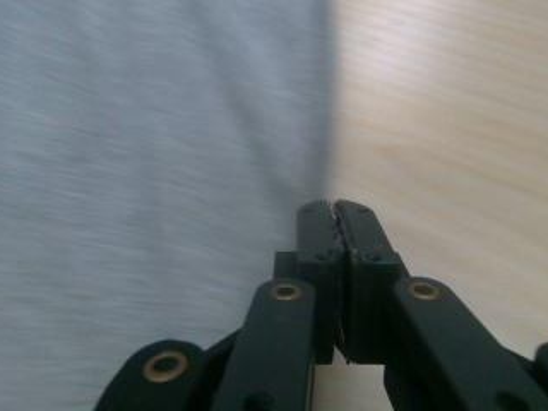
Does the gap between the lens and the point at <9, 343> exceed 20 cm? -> Nope.
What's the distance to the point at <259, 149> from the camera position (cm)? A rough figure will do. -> Around 16 cm.
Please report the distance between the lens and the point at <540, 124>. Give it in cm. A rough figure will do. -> Around 17 cm.
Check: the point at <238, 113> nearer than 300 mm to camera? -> Yep.
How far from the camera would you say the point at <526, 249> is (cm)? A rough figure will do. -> Around 14 cm.
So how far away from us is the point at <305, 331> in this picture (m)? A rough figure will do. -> Around 0.06 m.
